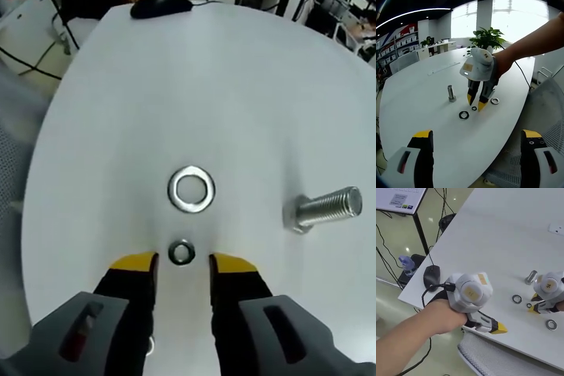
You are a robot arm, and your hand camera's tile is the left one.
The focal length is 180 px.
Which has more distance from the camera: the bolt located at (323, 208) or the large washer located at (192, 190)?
the large washer
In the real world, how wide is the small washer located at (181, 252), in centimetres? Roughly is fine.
Looks like 2 cm.
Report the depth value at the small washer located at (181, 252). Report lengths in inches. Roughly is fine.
Its depth is about 5 in.
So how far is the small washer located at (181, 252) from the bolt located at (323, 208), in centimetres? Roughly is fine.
It comes to 10 cm.
